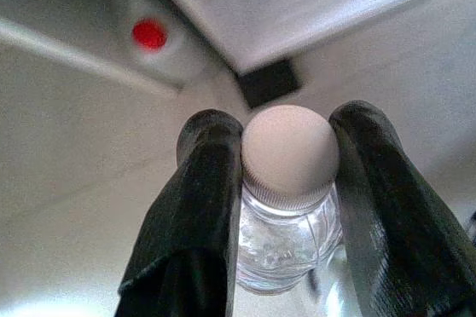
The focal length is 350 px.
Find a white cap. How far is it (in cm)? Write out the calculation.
Position in the image: (287, 156)
Edges: (290, 105), (290, 209)
Size in the image = 209 - 105 = 104 px
Physical size ≈ 2.7 cm
Depth = focal length · physical size / size in the image = 350 · 2.7 / 104 = 9.1 cm
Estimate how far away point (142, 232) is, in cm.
6.4
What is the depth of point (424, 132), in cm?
66.0
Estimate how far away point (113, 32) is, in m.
0.502
